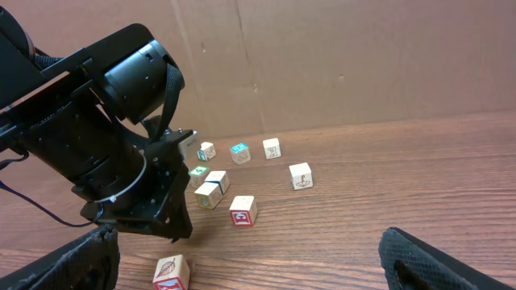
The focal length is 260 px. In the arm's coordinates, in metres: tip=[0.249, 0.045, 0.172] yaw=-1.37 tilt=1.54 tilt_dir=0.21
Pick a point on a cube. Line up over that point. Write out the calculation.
Cube: at (172, 270)
Going straight down, the gripper lands: below the image
Offset right in the image ≈ -0.126 m
Offset up in the image ≈ 0.126 m
Image right, in the arm's axes = (cos(yaw), sin(yaw)) = (cos(-1.37), sin(-1.37)) = (0.199, -0.980)
Image up, in the arm's axes = (-sin(yaw), cos(yaw)) = (0.980, 0.199)
Move = offset right × image right + offset up × image up = -0.126 × (0.199, -0.980) + 0.126 × (0.980, 0.199) = (0.098, 0.149) m
Target = tip + move = (0.249, 0.045) + (0.098, 0.149) = (0.347, 0.194) m
Length of the move = √(0.098² + 0.149²) = 0.178 m
Lined up before moving (within 0.02 m)? 0.178 ≥ 0.02, so no
